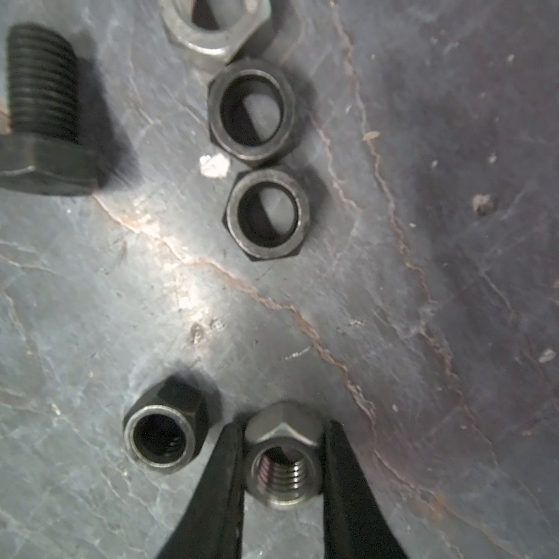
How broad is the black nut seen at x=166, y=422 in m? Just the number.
0.022
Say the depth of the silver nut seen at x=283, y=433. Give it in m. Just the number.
0.086
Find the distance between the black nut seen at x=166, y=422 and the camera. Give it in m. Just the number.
0.096
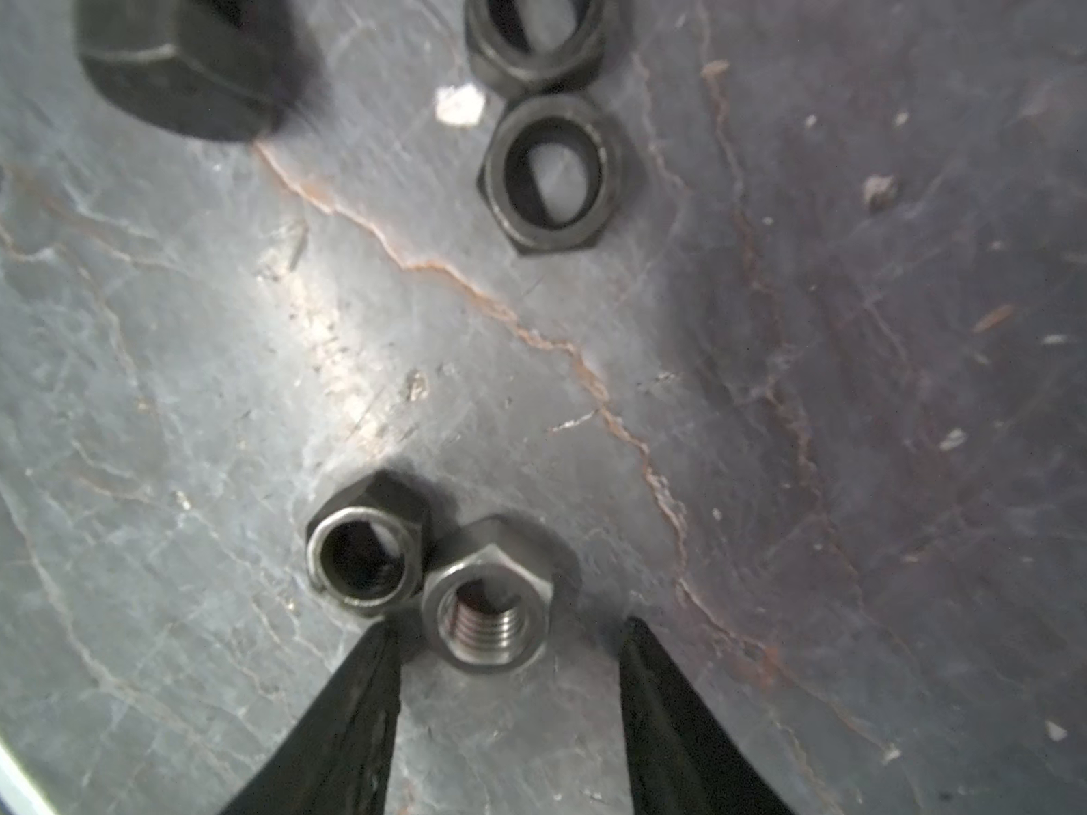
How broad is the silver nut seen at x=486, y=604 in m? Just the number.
0.023
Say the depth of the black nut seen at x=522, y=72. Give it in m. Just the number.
0.065
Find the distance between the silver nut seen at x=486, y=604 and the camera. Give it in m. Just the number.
0.094
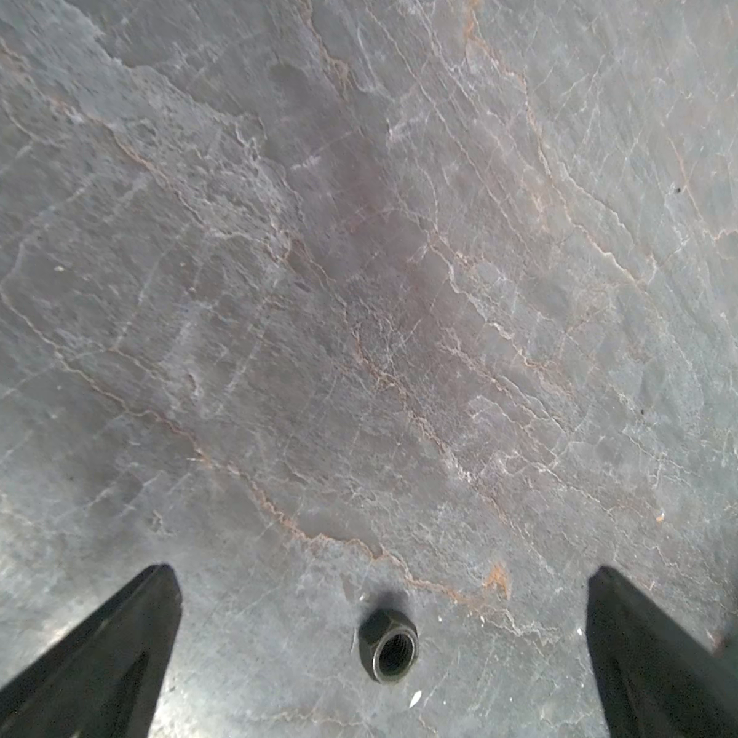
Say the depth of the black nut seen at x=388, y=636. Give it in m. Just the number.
0.155
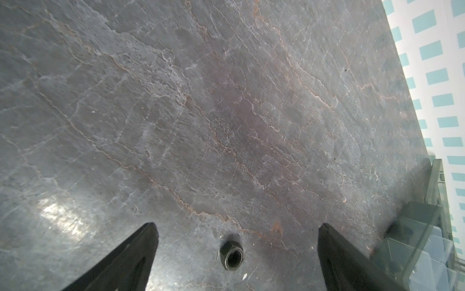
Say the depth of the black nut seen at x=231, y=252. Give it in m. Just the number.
0.155
